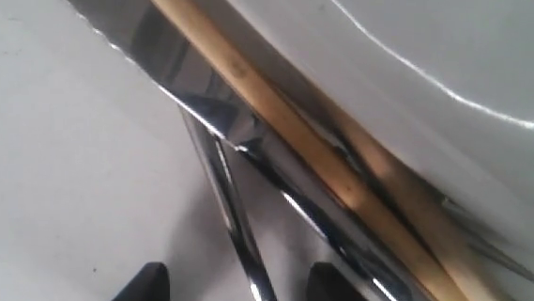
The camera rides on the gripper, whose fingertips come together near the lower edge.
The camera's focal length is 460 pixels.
The depth of the wooden chopstick at (203, 34) is 113 mm.
Measured sideways from the fingers, the position of the wooden chopstick at (203, 34) is 9 mm to the left.
